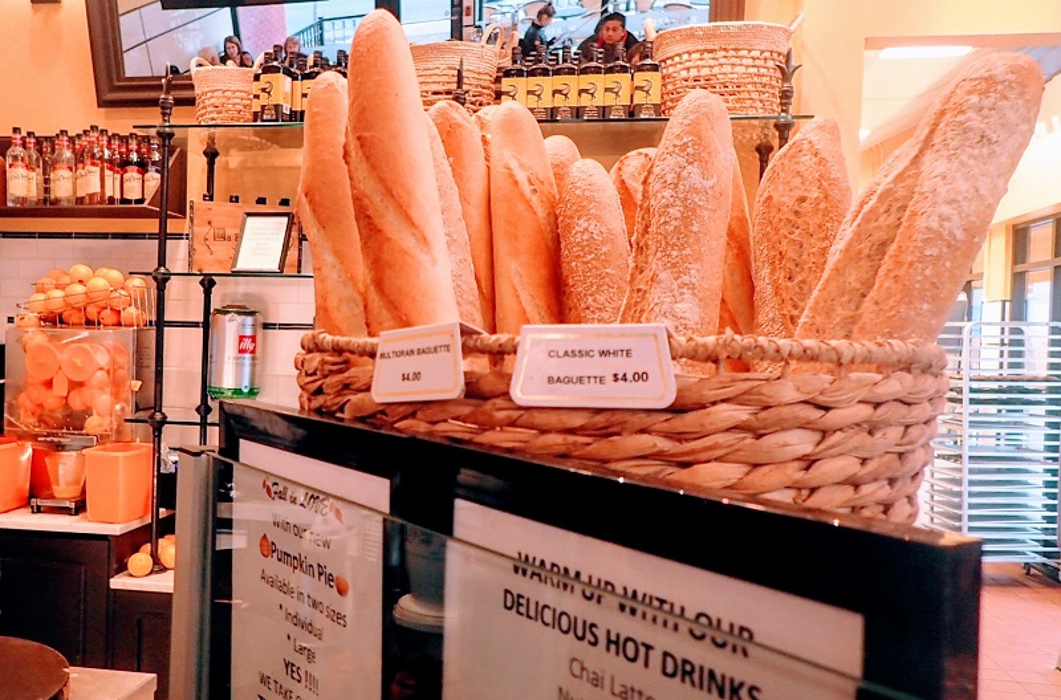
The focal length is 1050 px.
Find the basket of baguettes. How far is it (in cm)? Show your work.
Position in the image: (657, 256)
Edges: (312, 240), (948, 309)
Size in pixels = √((948 - 312)² + (309 - 240)²) = 640 px
Actual size ≈ 58.5 cm
Distance from the camera = focal length · actual size / size in pixels = 1050 · 58.5 / 640 = 96.0 cm
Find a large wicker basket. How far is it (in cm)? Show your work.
Position in the image: (704, 428)
Edges: (301, 391), (933, 434)
Size in pixels = √((933 - 301)² + (434 - 391)²) = 633 px
Actual size ≈ 41.2 cm
Distance from the camera = focal length · actual size / size in pixels = 1050 · 41.2 / 633 = 68.3 cm
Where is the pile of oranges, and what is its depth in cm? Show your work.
Position in the image: (88, 298)
Edges: (24, 304), (147, 297)
Size in pixels = √((147 - 24)² + (304 - 297)²) = 123 px
Actual size ≈ 38.5 cm
Distance from the camera = focal length · actual size / size in pixels = 1050 · 38.5 / 123 = 328.7 cm
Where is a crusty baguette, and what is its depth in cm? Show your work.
Position in the image: (395, 184)
Edges: (374, 12), (414, 325)
Size in pixels = √((414 - 374)² + (325 - 12)²) = 316 px
Actual size ≈ 29.7 cm
Distance from the camera = focal length · actual size / size in pixels = 1050 · 29.7 / 316 = 98.7 cm
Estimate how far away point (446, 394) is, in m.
0.710
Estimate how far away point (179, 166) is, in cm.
357.2
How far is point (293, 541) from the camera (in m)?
0.756
